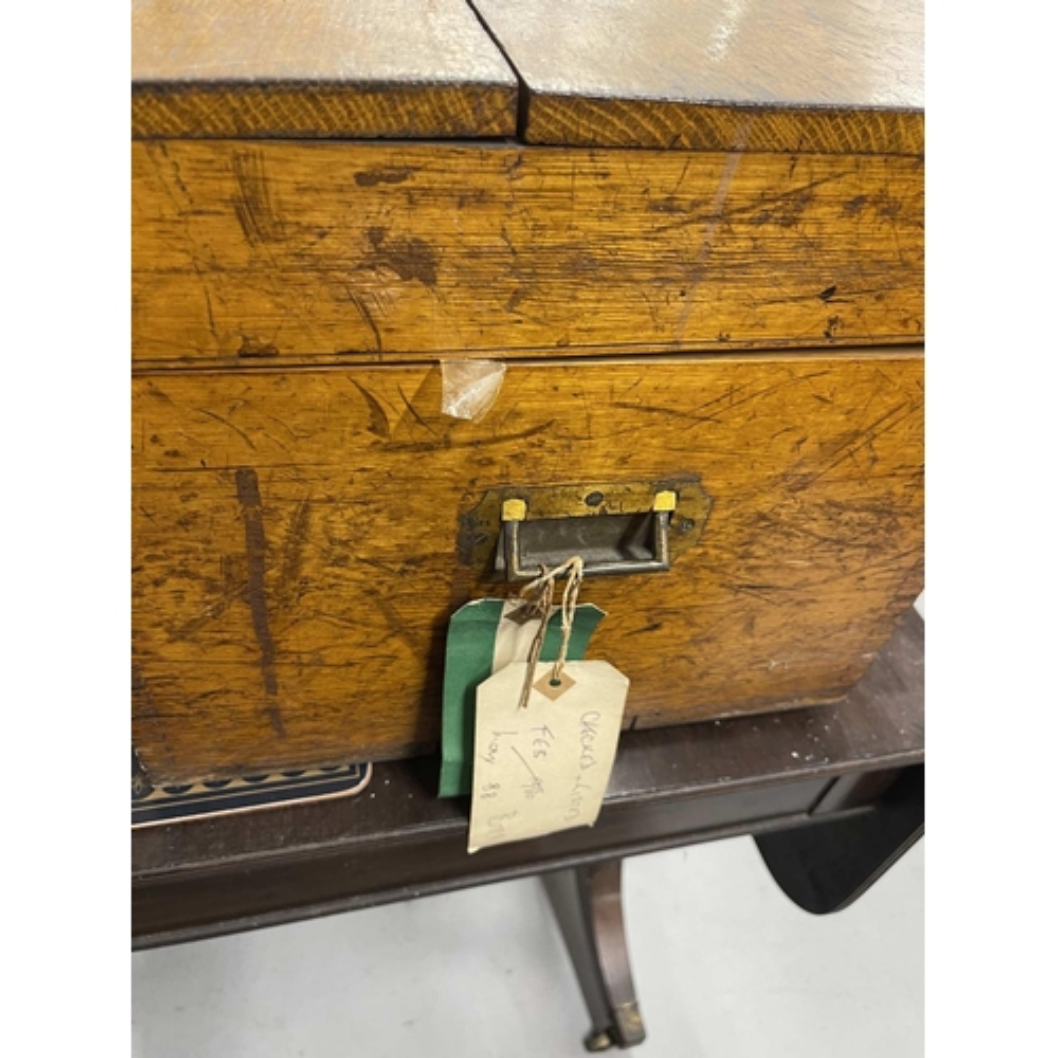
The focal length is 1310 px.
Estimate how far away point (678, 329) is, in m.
0.484
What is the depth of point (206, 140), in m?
0.415
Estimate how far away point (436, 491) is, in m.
0.508
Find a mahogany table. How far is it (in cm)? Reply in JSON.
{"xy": [652, 803], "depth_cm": 64.2}
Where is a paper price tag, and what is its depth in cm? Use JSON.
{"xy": [544, 750], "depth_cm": 58.2}
